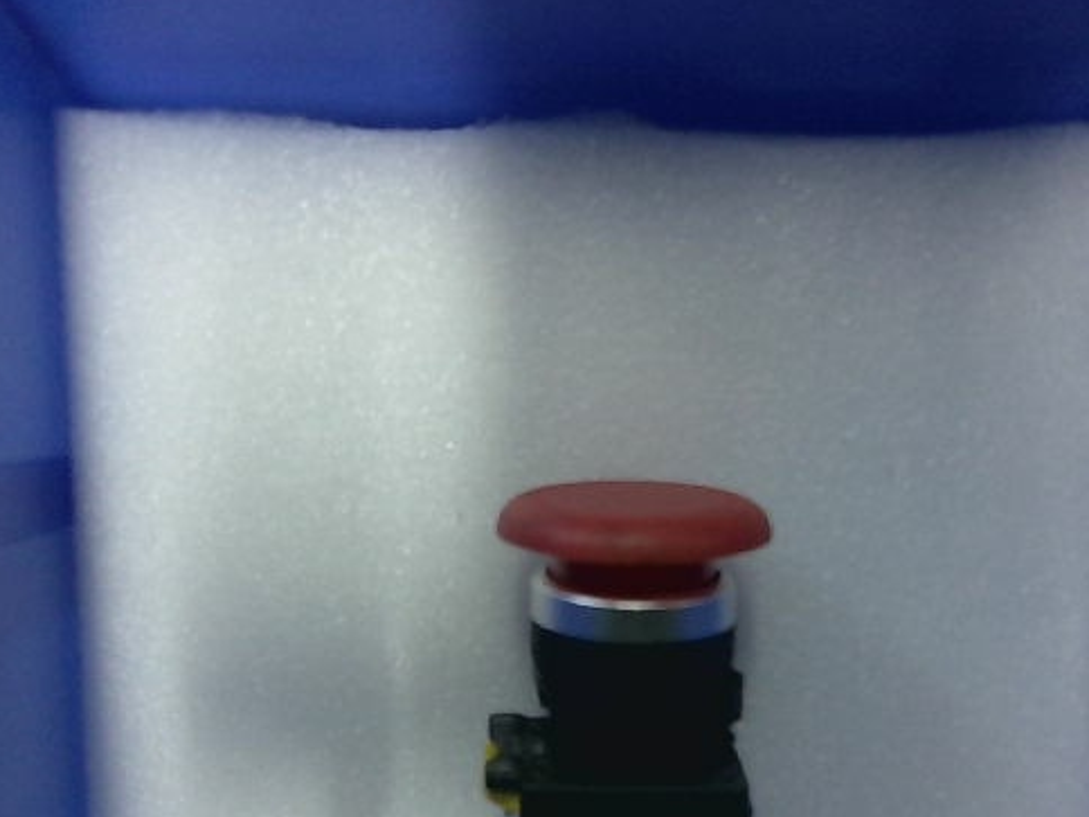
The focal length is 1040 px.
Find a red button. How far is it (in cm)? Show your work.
Location: (619, 536)
Endpoints: (507, 540), (766, 540)
Size in the image = 766 - 507 = 259 px
Real size ~ 3.6 cm
Depth = focal length * real size / size in the image = 1040 * 3.6 / 259 = 14.5 cm
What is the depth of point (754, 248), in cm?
16.6
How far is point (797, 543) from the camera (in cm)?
17.1
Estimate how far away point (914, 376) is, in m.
0.168
